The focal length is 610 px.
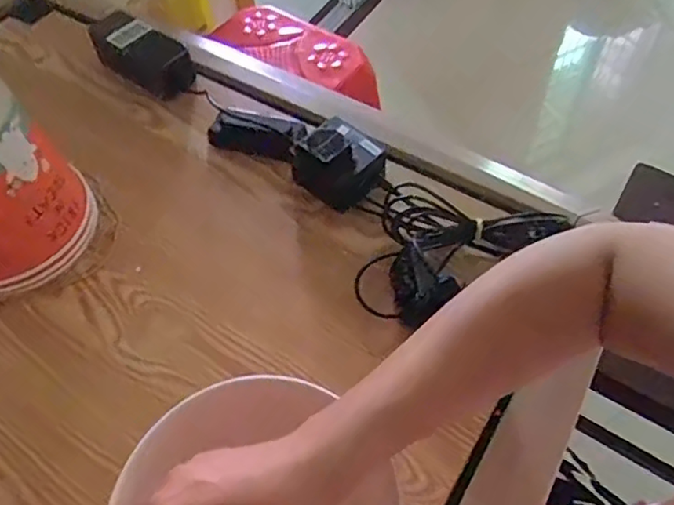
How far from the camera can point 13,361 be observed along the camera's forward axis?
54.9 cm

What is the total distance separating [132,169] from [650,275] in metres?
0.544

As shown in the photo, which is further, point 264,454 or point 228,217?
point 228,217

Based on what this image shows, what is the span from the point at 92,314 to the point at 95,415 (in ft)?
0.327

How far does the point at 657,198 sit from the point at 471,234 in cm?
65.6

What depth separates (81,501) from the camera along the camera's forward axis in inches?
18.88

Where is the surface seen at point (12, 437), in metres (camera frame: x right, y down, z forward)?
(-0.267, 0.153, 0.509)

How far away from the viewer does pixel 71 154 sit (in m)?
0.713

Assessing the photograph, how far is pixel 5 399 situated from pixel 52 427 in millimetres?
53

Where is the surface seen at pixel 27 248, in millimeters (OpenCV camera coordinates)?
(-276, -4, 553)

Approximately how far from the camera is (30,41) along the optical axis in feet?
2.641

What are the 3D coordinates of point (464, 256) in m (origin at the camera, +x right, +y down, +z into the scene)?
(0.125, 0.004, 0.594)

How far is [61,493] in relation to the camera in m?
0.484

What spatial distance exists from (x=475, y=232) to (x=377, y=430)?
0.300 m

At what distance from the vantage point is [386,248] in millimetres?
595

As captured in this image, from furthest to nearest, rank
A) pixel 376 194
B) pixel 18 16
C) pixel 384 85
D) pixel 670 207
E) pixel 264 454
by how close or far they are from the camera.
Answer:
pixel 384 85, pixel 670 207, pixel 18 16, pixel 376 194, pixel 264 454

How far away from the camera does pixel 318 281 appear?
0.586 m

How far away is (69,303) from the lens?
0.579 m

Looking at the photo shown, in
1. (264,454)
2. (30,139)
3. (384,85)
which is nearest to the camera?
(264,454)

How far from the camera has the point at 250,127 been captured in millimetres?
668

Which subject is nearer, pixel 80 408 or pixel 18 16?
pixel 80 408

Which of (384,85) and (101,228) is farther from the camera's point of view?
(384,85)

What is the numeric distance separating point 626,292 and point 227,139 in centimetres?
47.5
